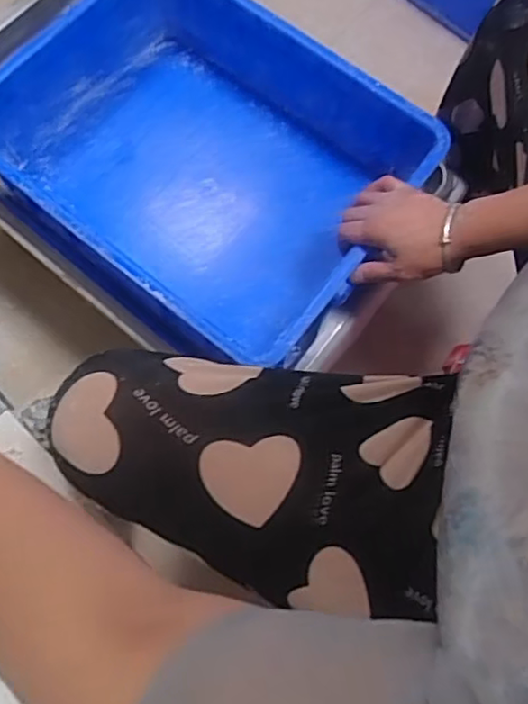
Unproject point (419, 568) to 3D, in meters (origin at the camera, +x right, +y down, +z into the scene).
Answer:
(0.101, 0.138, 0.429)

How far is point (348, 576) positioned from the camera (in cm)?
42.0

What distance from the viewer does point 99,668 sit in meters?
0.266

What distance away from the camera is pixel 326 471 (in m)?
0.441

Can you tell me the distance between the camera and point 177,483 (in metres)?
0.427

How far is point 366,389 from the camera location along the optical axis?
49.8 centimetres

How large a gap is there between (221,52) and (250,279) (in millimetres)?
312

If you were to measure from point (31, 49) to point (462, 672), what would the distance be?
0.688 m

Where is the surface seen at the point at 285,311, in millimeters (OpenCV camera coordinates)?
(24, -49, 712)

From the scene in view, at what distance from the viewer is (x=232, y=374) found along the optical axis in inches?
18.63

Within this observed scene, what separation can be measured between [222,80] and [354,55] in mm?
401

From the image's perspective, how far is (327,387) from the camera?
0.492 metres

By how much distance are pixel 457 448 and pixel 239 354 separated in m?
0.361

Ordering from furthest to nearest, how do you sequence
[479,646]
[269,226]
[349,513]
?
1. [269,226]
2. [349,513]
3. [479,646]

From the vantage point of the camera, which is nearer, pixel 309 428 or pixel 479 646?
pixel 479 646

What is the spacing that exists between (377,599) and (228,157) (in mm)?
528

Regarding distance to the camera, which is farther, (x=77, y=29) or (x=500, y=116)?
(x=77, y=29)

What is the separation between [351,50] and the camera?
1.072m

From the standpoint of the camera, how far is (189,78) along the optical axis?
2.580 feet

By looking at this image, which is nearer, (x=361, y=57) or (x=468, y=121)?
(x=468, y=121)

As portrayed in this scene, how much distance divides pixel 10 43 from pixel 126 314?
396 millimetres

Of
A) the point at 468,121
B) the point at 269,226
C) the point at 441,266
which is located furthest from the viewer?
the point at 269,226

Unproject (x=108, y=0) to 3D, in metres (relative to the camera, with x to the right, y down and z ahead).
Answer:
(-0.179, -0.406, 0.678)
